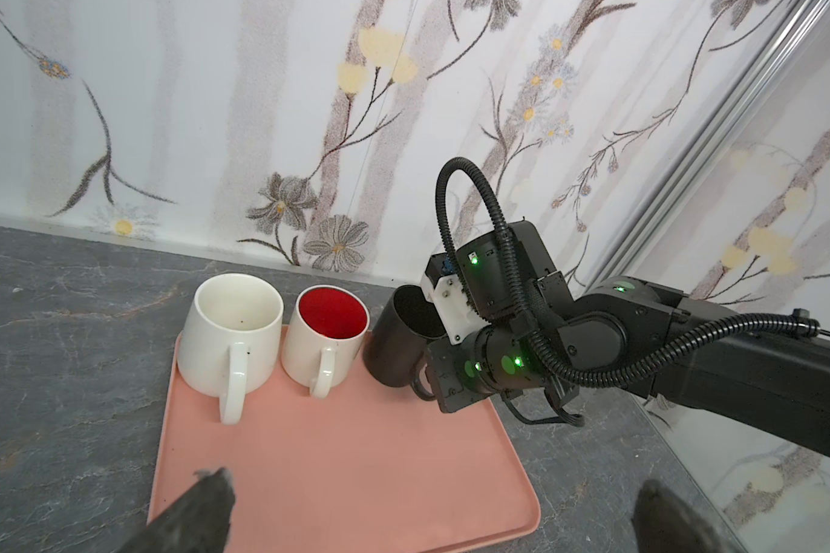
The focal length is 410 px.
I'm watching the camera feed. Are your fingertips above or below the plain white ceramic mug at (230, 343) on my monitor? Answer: Below.
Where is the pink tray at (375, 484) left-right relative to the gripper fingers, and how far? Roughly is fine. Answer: Left: 0.05 m.
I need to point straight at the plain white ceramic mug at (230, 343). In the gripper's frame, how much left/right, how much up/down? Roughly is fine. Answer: Left: 0.18 m and down: 0.14 m.
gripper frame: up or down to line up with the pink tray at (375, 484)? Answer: Down.
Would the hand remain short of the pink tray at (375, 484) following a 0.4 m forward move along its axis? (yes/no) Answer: No.
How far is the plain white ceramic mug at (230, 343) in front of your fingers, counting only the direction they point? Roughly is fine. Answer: 0.24 m.
